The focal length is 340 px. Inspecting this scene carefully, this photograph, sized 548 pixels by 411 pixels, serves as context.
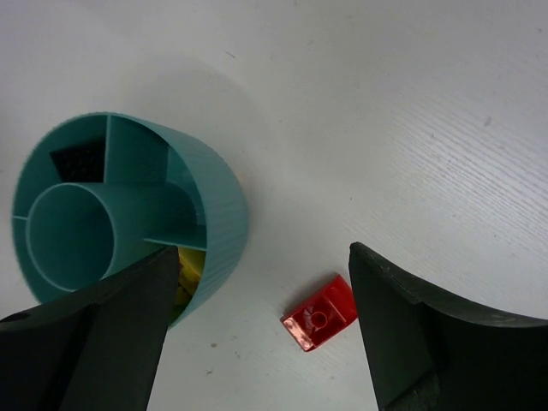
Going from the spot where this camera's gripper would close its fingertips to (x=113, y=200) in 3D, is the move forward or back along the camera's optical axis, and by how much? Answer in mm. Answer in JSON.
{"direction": "forward", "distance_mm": 40}

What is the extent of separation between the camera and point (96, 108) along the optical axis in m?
0.32

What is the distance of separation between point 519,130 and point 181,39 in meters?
0.27

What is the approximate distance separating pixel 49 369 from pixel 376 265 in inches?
3.60

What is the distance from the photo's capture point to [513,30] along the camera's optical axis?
0.756 feet

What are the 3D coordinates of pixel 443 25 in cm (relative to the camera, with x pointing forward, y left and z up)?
(24.1, -12.0, 13.2)

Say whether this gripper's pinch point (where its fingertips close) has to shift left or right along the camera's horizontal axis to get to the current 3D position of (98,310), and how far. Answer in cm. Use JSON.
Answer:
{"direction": "left", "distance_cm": 3.8}

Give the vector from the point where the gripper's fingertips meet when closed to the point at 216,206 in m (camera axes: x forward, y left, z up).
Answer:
(0.056, 0.031, 0.020)

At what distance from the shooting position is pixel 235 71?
28.0 cm

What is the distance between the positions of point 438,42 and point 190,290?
9.69 inches

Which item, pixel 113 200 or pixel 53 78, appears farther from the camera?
pixel 53 78

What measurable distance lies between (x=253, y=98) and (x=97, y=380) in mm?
239

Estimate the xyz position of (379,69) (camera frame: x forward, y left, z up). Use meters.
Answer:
(0.253, -0.078, 0.104)

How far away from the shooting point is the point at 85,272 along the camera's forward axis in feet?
0.69

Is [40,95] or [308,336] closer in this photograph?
[308,336]

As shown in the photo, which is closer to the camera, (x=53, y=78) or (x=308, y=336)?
(x=308, y=336)

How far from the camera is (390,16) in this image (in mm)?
249

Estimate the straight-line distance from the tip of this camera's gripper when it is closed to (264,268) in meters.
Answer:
0.14

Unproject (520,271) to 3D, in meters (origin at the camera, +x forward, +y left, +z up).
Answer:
(0.239, -0.174, -0.045)

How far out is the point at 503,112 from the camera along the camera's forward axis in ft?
0.77

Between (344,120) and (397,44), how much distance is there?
0.217ft

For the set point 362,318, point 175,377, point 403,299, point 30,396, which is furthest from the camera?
point 175,377

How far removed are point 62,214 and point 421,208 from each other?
0.24m

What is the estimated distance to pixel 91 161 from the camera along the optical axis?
244mm

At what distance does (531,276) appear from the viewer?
0.24 metres

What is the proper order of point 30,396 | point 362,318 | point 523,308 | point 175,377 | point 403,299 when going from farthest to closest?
point 175,377 → point 523,308 → point 362,318 → point 403,299 → point 30,396

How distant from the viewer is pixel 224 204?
0.22m
